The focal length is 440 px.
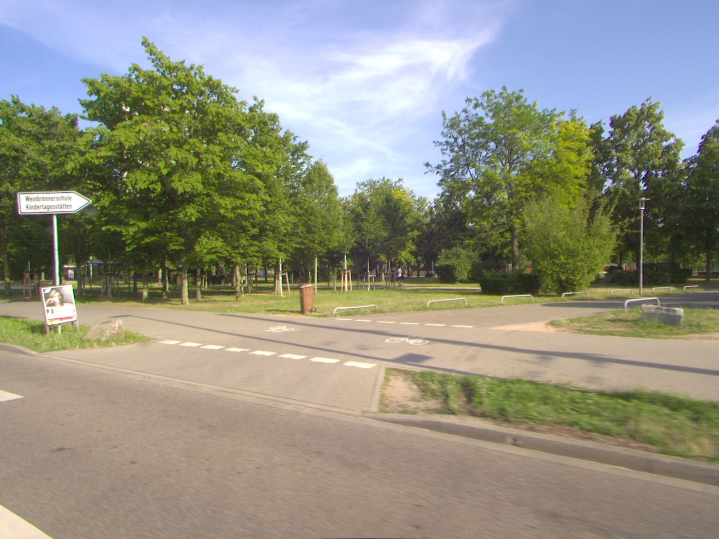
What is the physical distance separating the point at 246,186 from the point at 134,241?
5262mm

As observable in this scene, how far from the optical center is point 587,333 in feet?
30.3

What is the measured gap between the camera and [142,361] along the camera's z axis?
7951 mm

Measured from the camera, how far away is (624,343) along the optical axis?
26.2 feet

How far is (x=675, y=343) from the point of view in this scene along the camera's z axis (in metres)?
7.87

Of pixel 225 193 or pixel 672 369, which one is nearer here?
pixel 672 369

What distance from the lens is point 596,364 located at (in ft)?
21.7

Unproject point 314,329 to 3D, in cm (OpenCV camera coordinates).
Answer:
(-107, 139, 1068)

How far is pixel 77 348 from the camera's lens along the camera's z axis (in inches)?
371

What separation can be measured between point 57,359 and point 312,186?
1824 cm

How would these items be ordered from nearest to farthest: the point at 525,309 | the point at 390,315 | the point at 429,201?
the point at 390,315
the point at 525,309
the point at 429,201

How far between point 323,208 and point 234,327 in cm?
1446

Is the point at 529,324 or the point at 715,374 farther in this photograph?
the point at 529,324

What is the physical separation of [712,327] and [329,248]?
63.4 ft

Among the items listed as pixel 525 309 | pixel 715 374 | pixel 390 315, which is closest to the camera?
pixel 715 374

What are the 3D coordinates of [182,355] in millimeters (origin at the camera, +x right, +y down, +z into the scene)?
(-3353, 1559, 8370)

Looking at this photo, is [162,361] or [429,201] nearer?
[162,361]

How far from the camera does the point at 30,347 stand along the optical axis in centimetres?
954

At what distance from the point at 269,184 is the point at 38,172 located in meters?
14.8

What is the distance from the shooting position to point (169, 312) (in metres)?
15.0

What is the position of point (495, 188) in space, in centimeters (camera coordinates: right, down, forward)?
(803, -460, 2601)

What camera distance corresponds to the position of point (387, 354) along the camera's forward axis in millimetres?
7696

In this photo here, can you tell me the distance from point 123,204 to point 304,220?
9674mm
